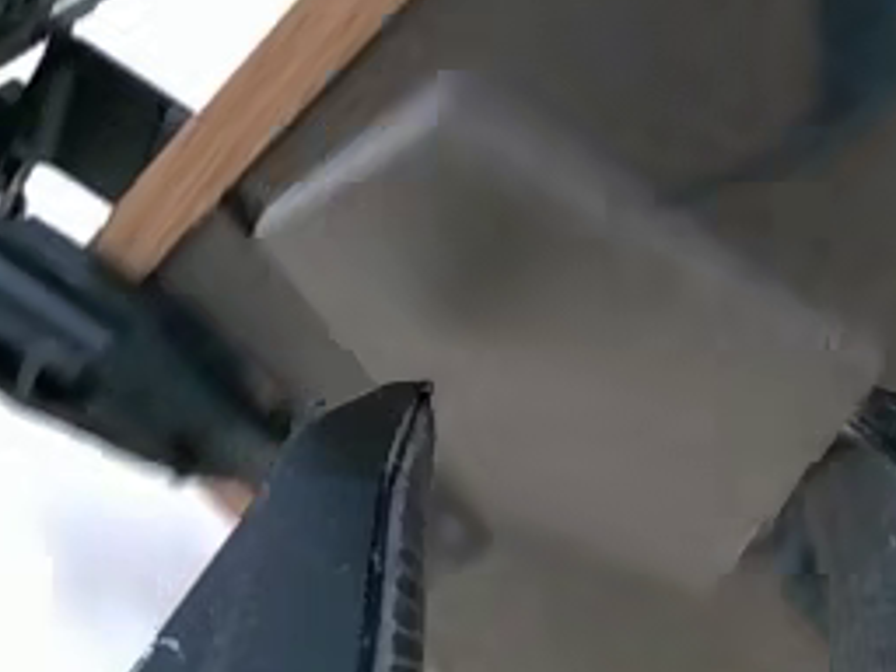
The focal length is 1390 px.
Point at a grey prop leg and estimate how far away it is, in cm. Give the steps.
Position in the image: (565, 309)
Endpoints: (306, 182), (783, 500)
Size in the image = √((783 - 306)² + (500 - 182)²) = 573 px
Physical size ≈ 4.7 cm
Depth = focal length × physical size / size in the image = 1390 × 4.7 / 573 = 11.4 cm
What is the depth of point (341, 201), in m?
0.114
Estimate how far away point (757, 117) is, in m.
0.143
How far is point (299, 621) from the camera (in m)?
0.068
